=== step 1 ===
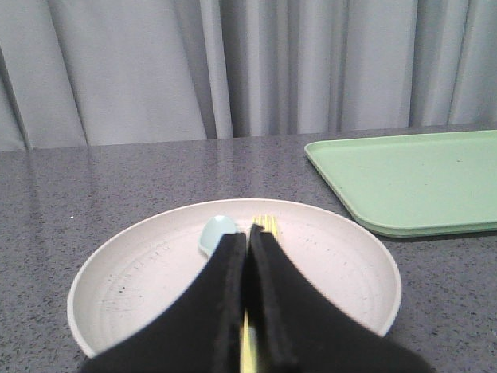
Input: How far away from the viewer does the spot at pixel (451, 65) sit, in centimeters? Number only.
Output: 64.7
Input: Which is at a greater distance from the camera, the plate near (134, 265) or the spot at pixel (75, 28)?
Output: spot at pixel (75, 28)
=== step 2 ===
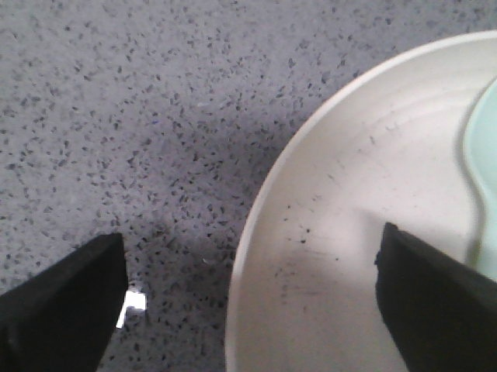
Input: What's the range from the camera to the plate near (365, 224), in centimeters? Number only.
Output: 14.5
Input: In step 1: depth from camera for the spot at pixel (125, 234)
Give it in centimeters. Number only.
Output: 30.1
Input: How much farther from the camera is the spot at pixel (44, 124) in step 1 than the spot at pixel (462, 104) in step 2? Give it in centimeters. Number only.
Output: 47.1
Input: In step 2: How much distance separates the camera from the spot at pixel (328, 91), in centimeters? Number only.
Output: 15.9
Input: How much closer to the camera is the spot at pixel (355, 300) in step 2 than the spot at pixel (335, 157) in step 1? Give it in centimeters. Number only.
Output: 38.1
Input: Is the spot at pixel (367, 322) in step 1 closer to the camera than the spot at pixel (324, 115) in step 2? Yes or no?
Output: No
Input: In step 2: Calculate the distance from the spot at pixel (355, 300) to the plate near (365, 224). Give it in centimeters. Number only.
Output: 2.8
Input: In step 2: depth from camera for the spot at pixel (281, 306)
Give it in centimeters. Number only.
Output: 14.1
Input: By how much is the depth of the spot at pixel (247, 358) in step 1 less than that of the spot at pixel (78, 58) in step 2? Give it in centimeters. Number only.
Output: 4.3
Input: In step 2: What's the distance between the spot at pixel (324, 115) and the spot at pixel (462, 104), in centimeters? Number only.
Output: 5.8
